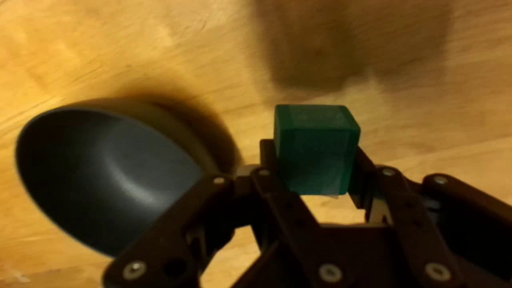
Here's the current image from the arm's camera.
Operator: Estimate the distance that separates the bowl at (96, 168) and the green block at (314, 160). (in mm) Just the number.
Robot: 244
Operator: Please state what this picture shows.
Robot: The picture shows a black gripper holding a green block near a dark bowl on a wooden surface.
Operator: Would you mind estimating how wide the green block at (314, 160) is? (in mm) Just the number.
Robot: 38
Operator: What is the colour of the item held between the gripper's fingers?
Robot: The item is green.
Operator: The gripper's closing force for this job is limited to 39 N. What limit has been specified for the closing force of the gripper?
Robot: 39 N
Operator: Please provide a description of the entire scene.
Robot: A black robotic gripper holds a green block above a wooden surface. To the left, a dark, rounded bowl is visible with its open side in view. The light casts soft shadows across the wood.
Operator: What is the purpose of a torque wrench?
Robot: A torque wrench is used to tighten fasteners to a specified torque.
